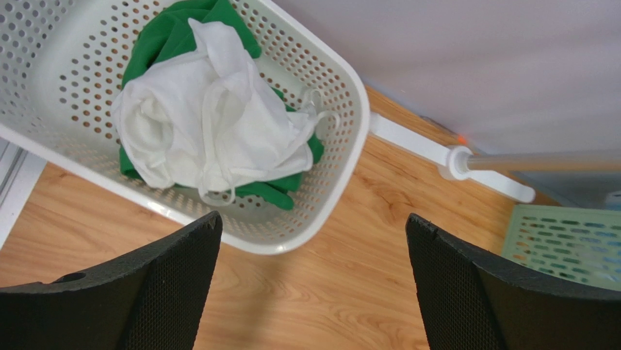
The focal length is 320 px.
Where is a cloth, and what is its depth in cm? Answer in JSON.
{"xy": [192, 110], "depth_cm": 27.9}
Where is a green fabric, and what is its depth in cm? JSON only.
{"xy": [165, 40], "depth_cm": 30.0}
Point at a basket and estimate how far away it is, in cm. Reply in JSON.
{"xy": [68, 38], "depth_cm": 32.7}
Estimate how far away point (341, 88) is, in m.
0.384
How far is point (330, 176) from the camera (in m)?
0.375
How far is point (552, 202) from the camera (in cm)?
59.5
